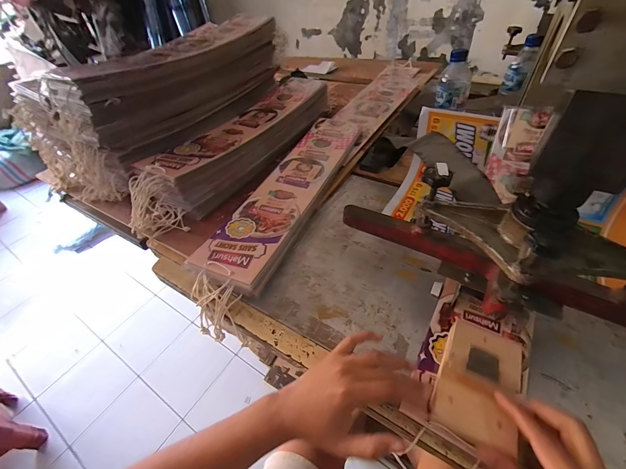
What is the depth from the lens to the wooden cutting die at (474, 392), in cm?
32.9
